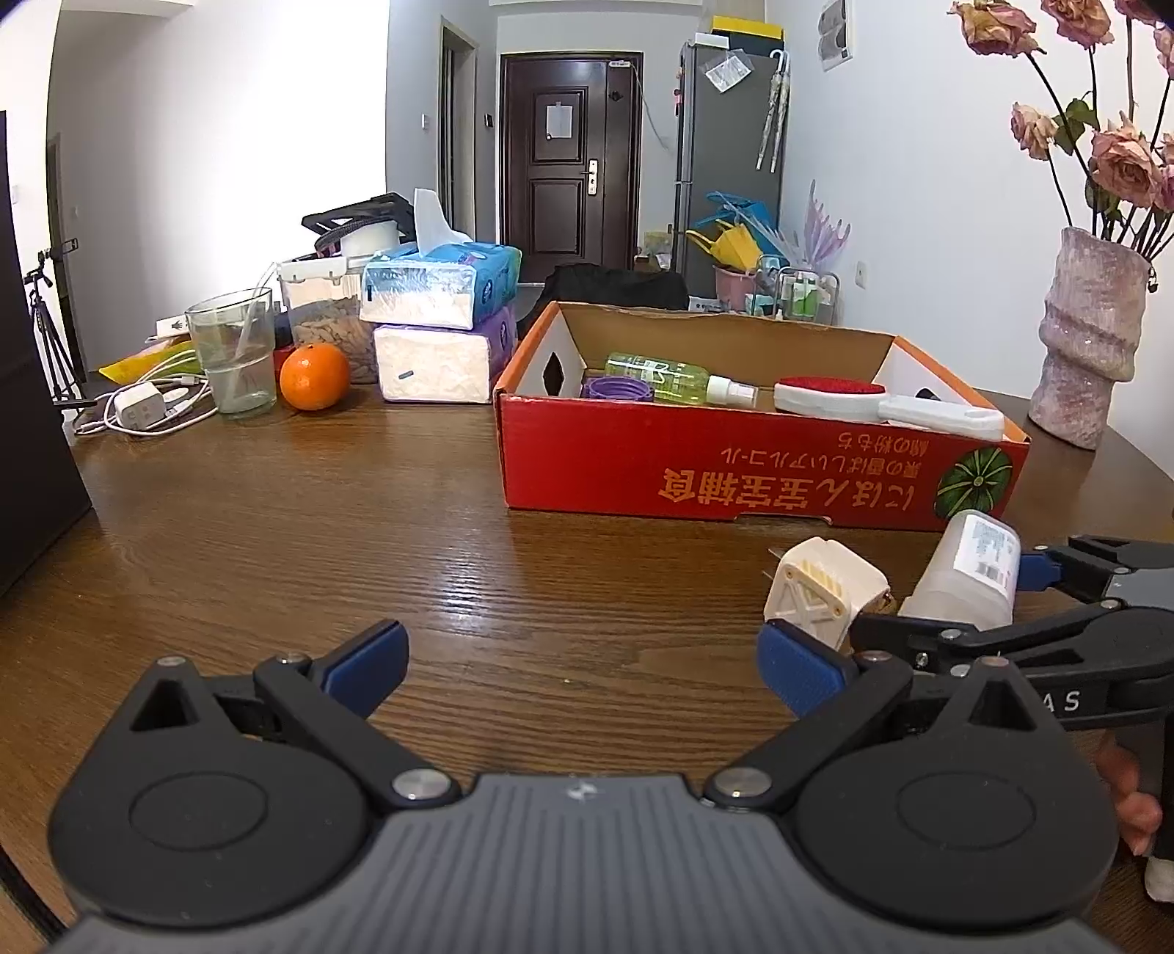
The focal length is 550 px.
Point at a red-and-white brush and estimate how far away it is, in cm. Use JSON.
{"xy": [874, 401], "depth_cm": 33.3}
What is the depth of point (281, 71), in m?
1.880
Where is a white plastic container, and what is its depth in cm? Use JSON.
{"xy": [969, 573], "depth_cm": 16.7}
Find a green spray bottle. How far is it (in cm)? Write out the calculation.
Position in the image: (679, 376)
Edges: (605, 370), (757, 397)
Apparent size = √((757 − 605)² + (397 − 370)²) = 154 px
True size ≈ 12.8 cm
Depth = focal length × true size / apparent size = 550 × 12.8 / 154 = 45.7 cm
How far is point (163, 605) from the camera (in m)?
0.229
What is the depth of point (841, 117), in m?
1.621
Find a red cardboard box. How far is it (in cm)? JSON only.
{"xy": [756, 481], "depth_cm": 29.1}
